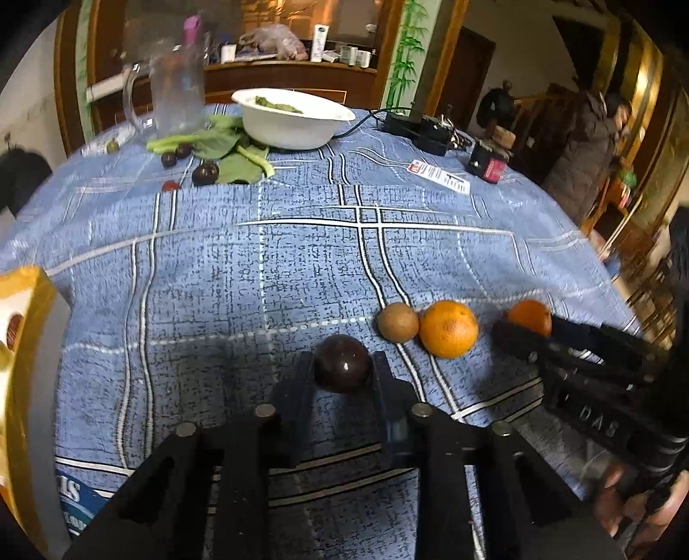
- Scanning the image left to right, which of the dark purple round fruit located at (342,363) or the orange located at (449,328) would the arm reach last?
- The orange
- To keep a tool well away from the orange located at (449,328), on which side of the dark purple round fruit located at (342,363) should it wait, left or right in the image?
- Left
